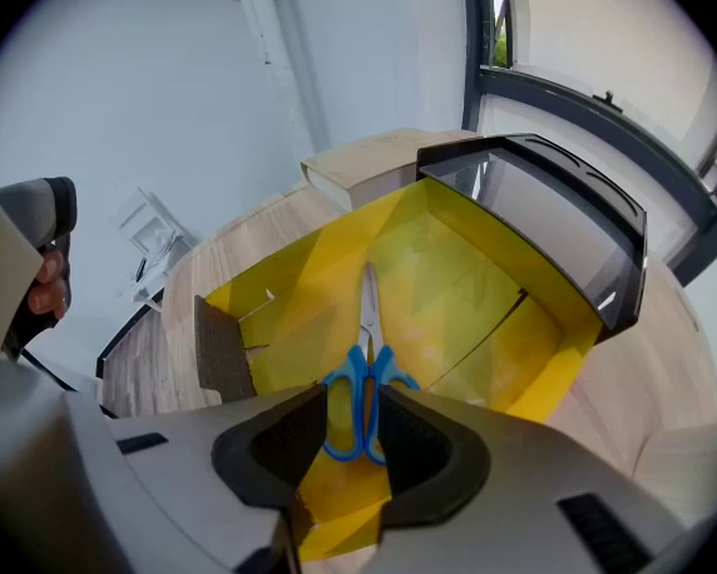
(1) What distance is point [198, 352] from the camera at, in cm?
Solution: Its depth is about 10.0 centimetres.
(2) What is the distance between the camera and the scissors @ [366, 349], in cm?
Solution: It's 13.3 centimetres away.
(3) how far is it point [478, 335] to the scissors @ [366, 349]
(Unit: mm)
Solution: 87 millimetres
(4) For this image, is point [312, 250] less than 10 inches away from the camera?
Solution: Yep.
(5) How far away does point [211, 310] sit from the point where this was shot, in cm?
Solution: About 13.8 centimetres from the camera.
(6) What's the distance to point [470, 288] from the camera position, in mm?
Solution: It's about 152 millimetres away.
